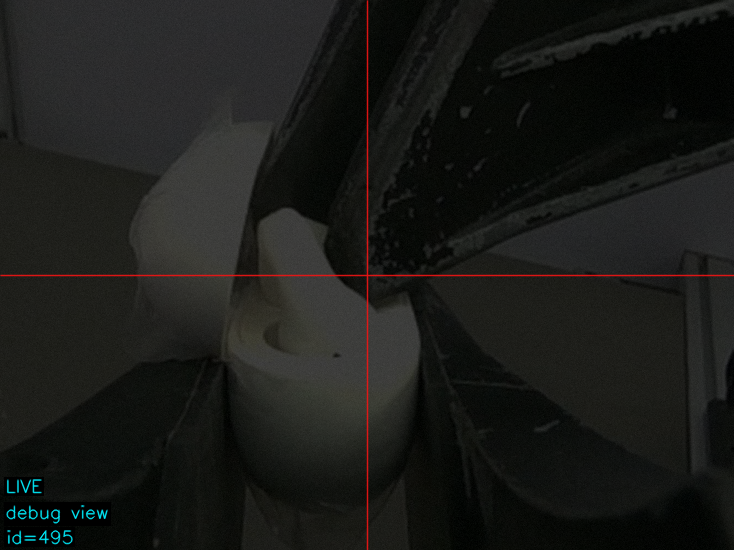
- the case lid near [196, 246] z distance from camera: 0.100 meters.
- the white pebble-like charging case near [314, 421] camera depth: 0.098 meters.
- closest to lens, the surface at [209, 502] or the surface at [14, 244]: The surface at [209, 502].
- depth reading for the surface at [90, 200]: 0.784 meters.
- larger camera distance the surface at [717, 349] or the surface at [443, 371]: The surface at [717, 349].
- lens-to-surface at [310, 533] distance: 0.111 meters.
